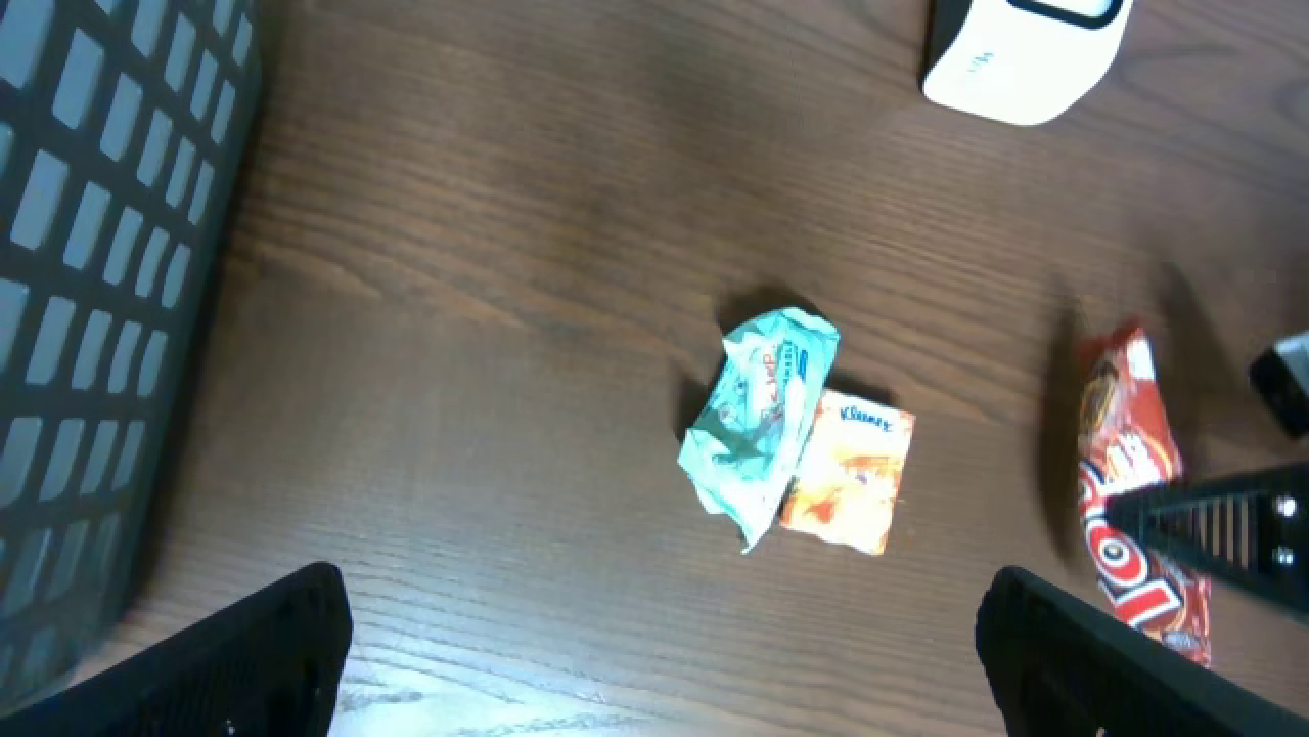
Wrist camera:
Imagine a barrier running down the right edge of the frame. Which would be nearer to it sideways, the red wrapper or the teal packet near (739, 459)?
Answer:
the red wrapper
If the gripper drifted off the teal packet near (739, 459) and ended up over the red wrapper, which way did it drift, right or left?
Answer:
right
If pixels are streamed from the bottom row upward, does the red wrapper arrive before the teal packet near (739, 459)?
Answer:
yes
